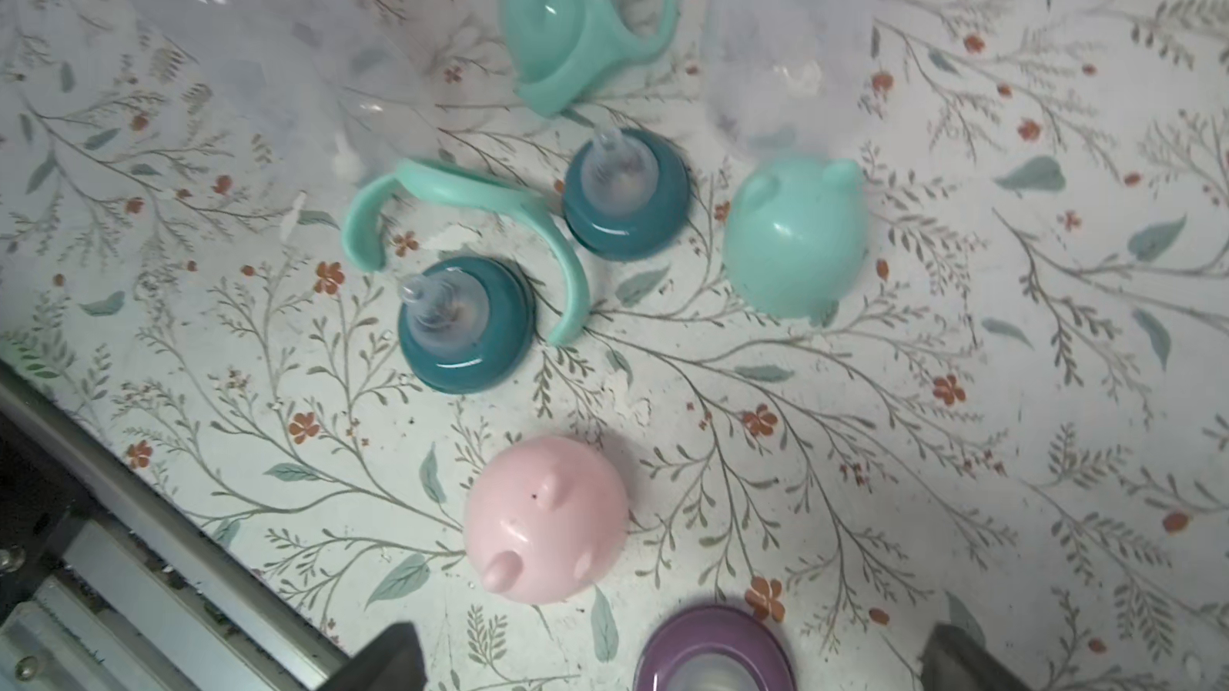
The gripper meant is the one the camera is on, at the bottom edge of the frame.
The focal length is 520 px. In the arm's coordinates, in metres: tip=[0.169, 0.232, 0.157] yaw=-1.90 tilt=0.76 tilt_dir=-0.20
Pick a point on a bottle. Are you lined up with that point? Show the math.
Bottle: pixel (785, 44)
Spot straight below the gripper: (717, 582)
Gap right in the picture ≈ 0.034 m
Gap up in the picture ≈ 0.191 m
Picture right, in the arm's axes = (cos(yaw), sin(yaw)) = (cos(-1.90), sin(-1.90)) = (-0.323, -0.946)
Picture up, in the arm's axes = (-sin(yaw), cos(yaw)) = (0.946, -0.323)
Move = gap right × picture right + gap up × picture up = 0.034 × (-0.323, -0.946) + 0.191 × (0.946, -0.323) = (0.170, -0.094) m
Goal = tip + move = (0.169, 0.232) + (0.170, -0.094) = (0.339, 0.138) m
Distance to move = √(0.170² + (-0.094)²) = 0.194 m
Lined up (within 0.02 m)? 0.194 ≥ 0.02, so no
